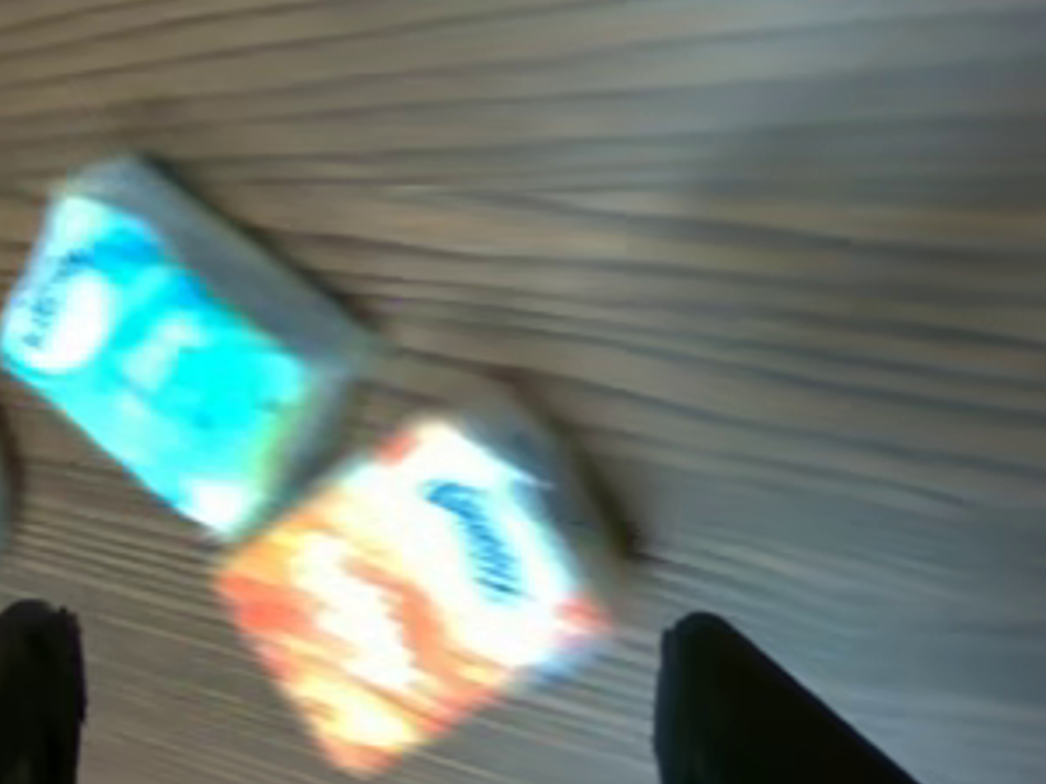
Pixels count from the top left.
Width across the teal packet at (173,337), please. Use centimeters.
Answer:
My estimate is 7.5cm.
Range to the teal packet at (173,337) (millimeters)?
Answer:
About 226mm from the camera.
